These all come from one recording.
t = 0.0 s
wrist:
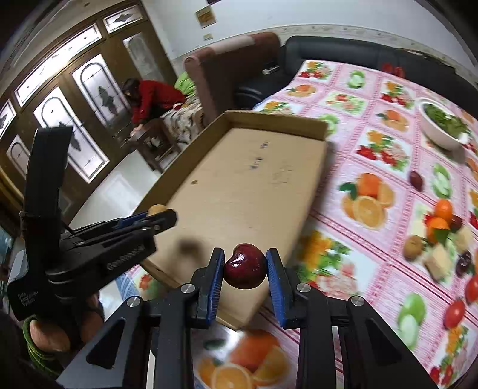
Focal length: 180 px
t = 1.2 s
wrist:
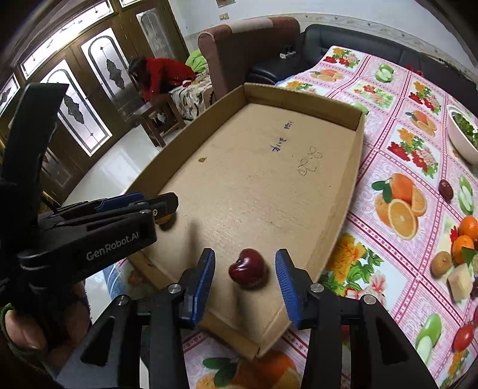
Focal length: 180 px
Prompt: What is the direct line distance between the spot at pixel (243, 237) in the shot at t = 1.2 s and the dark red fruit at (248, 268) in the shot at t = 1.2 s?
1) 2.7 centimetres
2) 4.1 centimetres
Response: 2) 4.1 centimetres

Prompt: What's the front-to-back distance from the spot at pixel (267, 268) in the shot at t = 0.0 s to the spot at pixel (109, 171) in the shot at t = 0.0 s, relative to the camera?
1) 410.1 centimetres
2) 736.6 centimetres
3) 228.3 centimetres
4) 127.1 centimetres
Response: 3) 228.3 centimetres

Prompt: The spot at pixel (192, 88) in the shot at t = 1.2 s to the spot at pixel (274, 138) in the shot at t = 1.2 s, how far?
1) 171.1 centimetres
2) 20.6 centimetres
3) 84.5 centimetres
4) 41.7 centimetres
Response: 1) 171.1 centimetres

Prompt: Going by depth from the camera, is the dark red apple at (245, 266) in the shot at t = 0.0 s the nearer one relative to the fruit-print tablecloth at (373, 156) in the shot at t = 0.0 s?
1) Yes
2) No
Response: 1) Yes

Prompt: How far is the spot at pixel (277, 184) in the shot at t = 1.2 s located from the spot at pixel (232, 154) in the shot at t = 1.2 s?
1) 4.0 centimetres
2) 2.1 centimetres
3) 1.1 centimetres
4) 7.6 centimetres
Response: 4) 7.6 centimetres

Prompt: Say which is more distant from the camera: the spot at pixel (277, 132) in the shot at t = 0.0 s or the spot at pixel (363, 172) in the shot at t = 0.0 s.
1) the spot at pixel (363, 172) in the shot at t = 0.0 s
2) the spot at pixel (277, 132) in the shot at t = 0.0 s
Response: 2) the spot at pixel (277, 132) in the shot at t = 0.0 s

